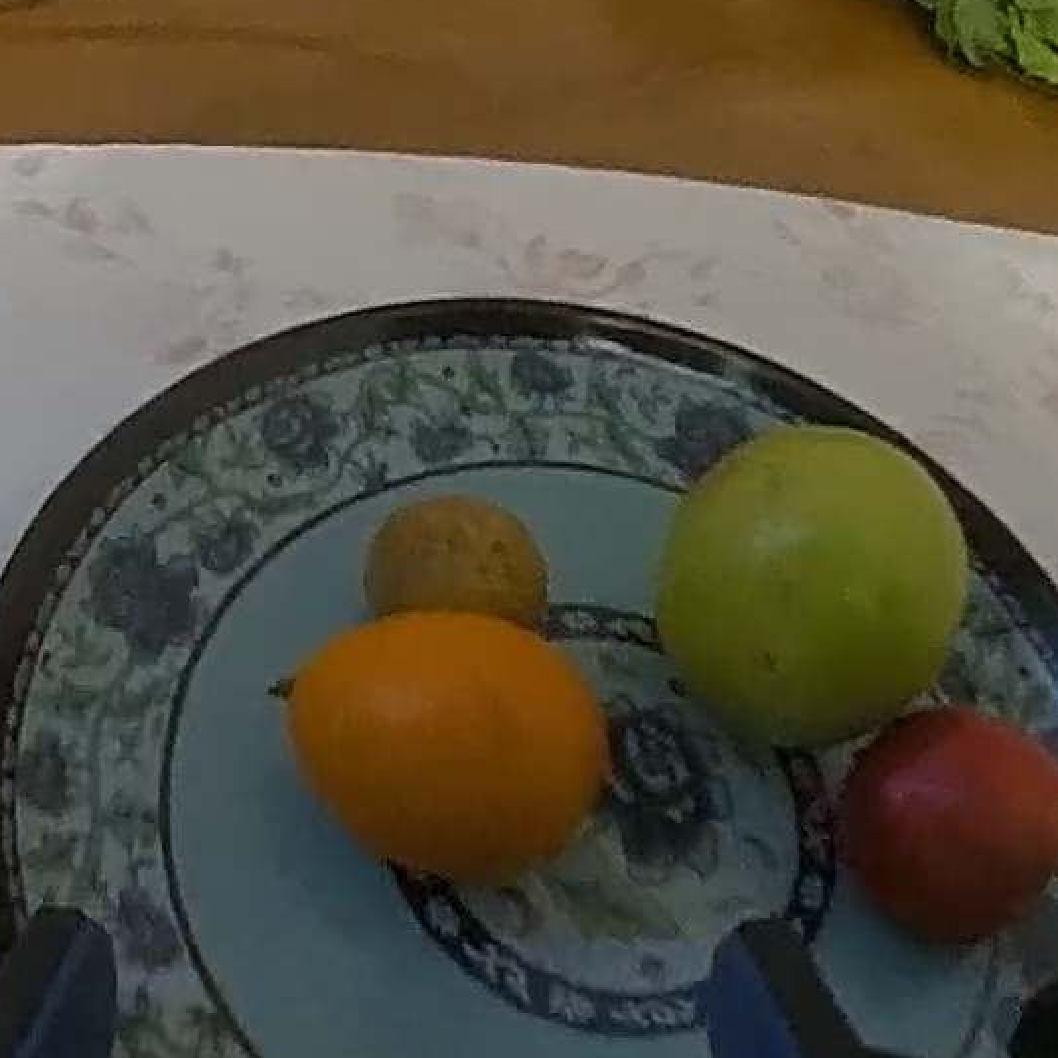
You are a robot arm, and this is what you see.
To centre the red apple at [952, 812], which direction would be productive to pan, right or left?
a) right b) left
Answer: a)
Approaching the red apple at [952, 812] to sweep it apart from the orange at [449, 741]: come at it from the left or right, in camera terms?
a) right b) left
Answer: b)
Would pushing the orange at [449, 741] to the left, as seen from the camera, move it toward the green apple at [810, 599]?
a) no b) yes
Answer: a)
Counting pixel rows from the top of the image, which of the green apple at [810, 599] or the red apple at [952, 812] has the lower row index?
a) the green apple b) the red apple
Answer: a)
